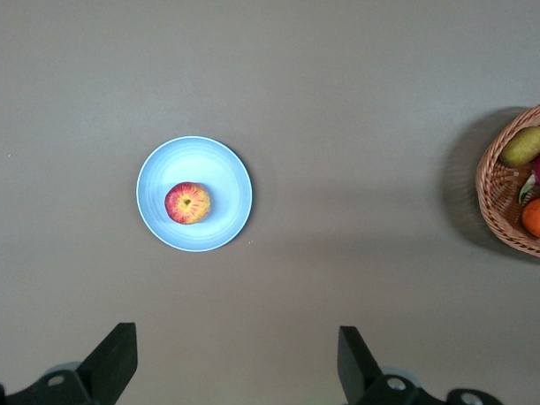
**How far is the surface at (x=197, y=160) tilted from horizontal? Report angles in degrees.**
6

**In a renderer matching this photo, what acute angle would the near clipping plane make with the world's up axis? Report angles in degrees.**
82

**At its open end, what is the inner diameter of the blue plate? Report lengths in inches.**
7

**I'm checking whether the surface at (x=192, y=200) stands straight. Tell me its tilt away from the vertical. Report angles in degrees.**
82

